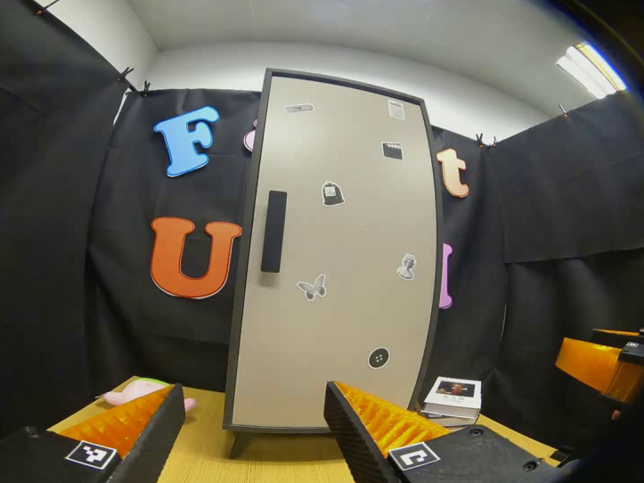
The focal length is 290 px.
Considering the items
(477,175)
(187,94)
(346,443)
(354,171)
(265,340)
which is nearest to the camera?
(346,443)

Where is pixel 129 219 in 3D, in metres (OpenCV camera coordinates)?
(-0.643, -0.097, 0.804)

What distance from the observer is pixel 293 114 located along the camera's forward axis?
1.679 feet

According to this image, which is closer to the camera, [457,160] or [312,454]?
[312,454]

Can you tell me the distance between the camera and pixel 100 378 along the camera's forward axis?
26.68 inches

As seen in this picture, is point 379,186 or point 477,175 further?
point 477,175

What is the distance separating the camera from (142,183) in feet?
2.792

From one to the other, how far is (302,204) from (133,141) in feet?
2.813

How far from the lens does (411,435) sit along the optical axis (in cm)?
8.6

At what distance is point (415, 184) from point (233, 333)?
0.455 metres

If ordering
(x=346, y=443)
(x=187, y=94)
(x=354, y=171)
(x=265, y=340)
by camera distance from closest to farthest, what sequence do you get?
(x=346, y=443) → (x=265, y=340) → (x=354, y=171) → (x=187, y=94)

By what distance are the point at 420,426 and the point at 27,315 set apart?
0.958 meters

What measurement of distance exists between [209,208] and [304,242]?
57.2cm

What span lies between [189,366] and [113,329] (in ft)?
1.025

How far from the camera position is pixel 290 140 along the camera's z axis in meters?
0.499

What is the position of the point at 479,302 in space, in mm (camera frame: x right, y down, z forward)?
(702, 278, 1087)

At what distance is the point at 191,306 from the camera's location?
32.03 inches

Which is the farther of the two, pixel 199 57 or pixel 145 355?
pixel 199 57

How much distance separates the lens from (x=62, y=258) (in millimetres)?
611

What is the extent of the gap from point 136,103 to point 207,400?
1308 mm

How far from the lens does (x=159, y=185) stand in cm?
87.6

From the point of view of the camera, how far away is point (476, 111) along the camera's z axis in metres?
1.303

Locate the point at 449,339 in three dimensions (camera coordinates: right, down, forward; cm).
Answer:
(56.1, 44.5, 106.4)
